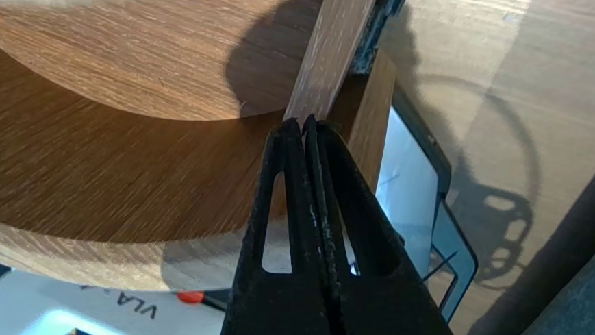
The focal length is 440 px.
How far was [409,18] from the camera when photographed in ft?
2.092

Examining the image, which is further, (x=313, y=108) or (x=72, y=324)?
(x=72, y=324)

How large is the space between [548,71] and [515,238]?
10.32 inches

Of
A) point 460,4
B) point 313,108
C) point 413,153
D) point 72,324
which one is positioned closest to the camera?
point 313,108

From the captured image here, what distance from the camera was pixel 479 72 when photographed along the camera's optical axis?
647 millimetres

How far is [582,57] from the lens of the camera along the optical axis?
0.605m

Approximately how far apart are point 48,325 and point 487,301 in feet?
2.361

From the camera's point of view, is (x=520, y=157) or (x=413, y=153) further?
(x=520, y=157)

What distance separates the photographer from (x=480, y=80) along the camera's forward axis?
2.134 feet

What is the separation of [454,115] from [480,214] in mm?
168

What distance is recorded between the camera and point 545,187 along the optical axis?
0.691 meters

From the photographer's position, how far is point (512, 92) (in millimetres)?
647

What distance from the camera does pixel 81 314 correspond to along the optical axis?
279mm

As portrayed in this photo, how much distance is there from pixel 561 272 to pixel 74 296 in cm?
71.6

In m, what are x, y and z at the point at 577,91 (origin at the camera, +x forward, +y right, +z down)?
(0.625, 0.365, -0.101)

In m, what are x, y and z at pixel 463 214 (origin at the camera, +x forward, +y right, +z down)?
(0.745, 0.258, 0.073)

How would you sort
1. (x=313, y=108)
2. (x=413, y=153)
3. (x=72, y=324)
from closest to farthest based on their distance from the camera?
(x=313, y=108)
(x=72, y=324)
(x=413, y=153)

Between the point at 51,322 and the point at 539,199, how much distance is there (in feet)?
2.186

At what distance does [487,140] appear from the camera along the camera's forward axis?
68.5 cm

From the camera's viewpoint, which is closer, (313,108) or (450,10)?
(313,108)

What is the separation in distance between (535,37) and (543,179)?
207 millimetres

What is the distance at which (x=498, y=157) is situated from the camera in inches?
27.20

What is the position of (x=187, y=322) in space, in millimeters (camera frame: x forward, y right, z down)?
(294, -74, 103)
